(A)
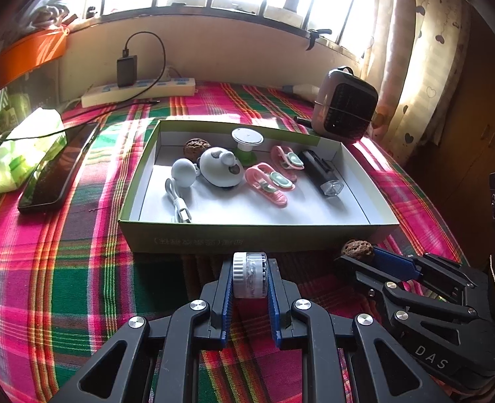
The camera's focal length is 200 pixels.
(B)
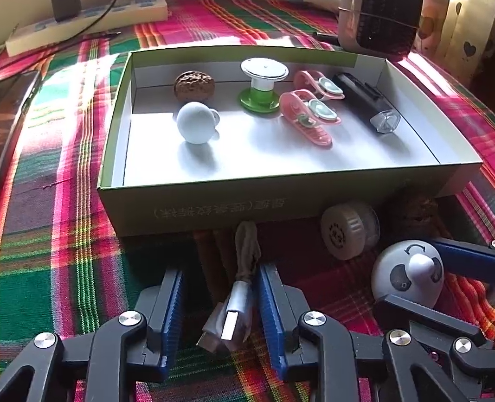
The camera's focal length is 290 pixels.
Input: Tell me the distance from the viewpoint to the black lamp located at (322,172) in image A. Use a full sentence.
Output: From the lens, the black lamp located at (322,172) in image A is about 0.218 meters away.
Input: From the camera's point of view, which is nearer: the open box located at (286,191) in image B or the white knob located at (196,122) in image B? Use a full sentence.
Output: Between the open box located at (286,191) in image B and the white knob located at (196,122) in image B, the one closer to the camera is the open box.
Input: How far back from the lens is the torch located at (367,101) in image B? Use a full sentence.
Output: As far as I can tell, the torch located at (367,101) in image B is 0.205 meters from the camera.
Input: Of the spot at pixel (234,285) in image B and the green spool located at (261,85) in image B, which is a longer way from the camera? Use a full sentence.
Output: Ranking the spot at pixel (234,285) in image B and the green spool located at (261,85) in image B by depth, the farther comes out as the green spool located at (261,85) in image B.
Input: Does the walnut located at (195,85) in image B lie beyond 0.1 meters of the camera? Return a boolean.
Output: true
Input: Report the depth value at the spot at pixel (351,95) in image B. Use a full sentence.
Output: From where the picture was taken, the spot at pixel (351,95) in image B is about 0.216 meters away.
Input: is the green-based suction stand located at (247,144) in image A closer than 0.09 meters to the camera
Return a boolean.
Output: false
